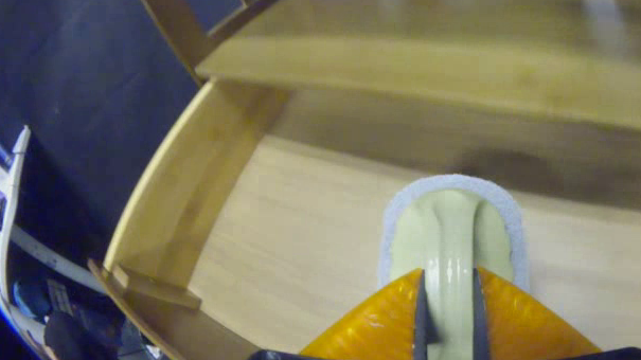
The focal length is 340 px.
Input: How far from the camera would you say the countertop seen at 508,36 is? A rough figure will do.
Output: 18 centimetres.
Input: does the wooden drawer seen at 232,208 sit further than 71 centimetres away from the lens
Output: No.
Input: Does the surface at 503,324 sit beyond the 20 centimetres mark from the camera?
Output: No.
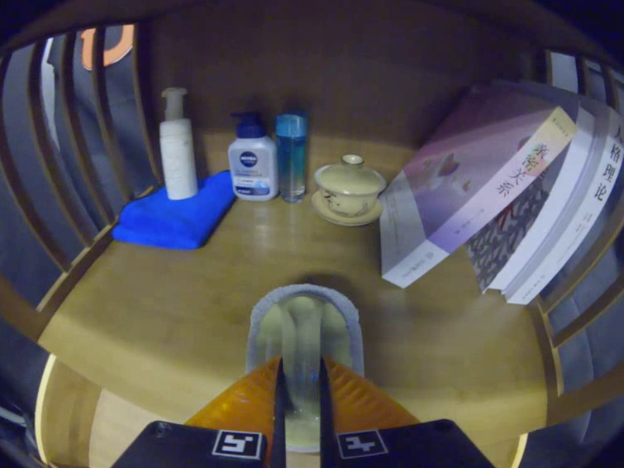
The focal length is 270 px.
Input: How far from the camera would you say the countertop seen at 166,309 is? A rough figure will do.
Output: 20 centimetres.
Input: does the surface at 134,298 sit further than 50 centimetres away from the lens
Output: No.
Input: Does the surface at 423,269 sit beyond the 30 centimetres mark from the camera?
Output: No.
